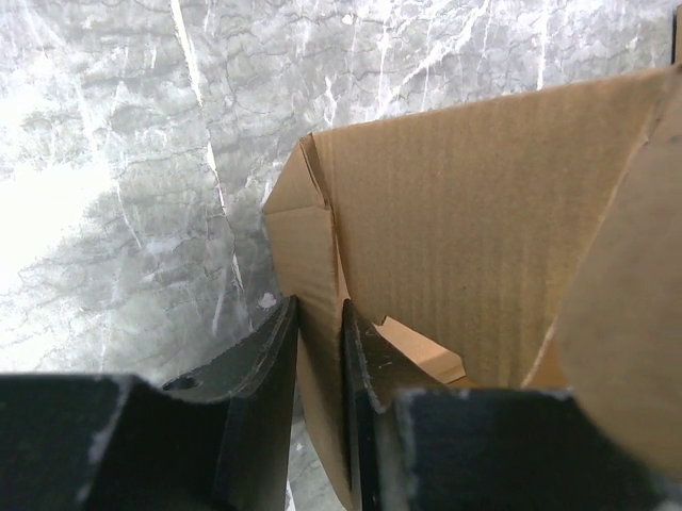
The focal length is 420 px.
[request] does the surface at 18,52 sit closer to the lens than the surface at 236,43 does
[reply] yes
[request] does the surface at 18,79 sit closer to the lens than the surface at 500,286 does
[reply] no
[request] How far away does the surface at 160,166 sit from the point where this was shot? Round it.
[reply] 6 inches
